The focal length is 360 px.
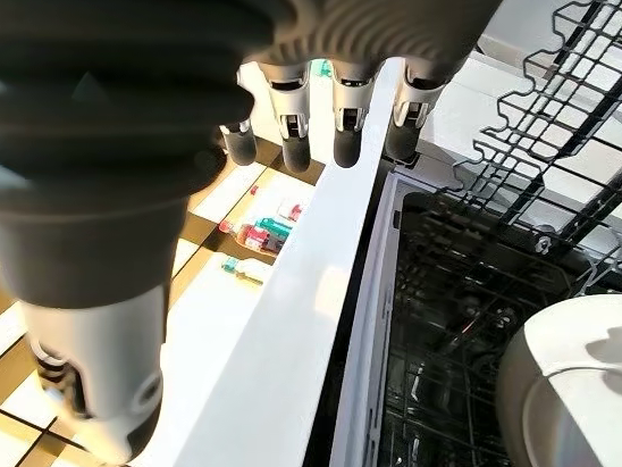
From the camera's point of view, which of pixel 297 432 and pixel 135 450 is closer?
pixel 135 450

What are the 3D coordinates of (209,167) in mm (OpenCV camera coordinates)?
(-18, -12, 63)

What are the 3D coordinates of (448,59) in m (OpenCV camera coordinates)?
(0.033, -0.042, 0.091)

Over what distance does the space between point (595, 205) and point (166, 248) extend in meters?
0.536

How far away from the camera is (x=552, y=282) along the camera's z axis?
1.635 ft

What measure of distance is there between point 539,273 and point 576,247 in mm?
54

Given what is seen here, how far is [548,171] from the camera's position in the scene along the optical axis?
1.435 ft

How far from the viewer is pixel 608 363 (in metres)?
0.246

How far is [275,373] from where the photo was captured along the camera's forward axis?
13.7 centimetres

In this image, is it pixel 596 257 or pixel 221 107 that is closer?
pixel 221 107

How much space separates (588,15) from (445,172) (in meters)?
0.208

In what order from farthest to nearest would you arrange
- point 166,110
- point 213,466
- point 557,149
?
point 557,149 → point 213,466 → point 166,110

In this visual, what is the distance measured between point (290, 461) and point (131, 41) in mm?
123

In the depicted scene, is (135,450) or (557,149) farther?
(557,149)

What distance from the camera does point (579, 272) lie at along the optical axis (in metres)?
0.494

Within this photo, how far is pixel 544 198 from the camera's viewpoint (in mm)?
461

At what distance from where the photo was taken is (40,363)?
0.211 ft

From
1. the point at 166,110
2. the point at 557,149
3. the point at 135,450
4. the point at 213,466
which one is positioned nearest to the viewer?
the point at 166,110

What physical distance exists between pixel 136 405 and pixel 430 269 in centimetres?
48.3

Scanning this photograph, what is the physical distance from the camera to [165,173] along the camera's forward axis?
0.057 m

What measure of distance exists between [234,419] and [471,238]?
44.9 cm

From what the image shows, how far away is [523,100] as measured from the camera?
400 mm

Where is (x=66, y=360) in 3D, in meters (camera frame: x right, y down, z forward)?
(-0.044, 0.023, 0.062)
